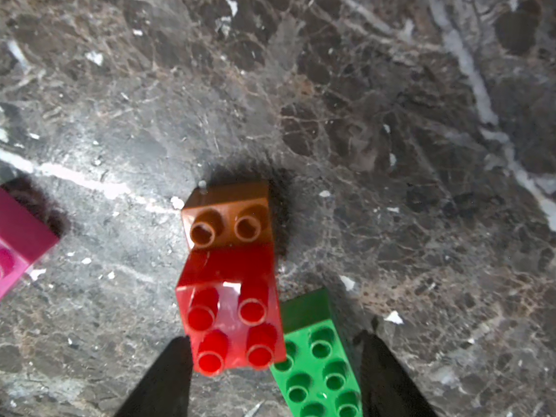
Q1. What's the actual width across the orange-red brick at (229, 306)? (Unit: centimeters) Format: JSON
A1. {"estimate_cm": 3.0}

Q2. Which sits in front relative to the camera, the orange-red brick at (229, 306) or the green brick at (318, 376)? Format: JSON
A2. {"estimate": "orange-red brick"}

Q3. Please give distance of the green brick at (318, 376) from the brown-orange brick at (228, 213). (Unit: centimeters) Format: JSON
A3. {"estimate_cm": 7.6}

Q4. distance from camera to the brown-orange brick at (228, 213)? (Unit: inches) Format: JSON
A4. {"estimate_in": 4.7}

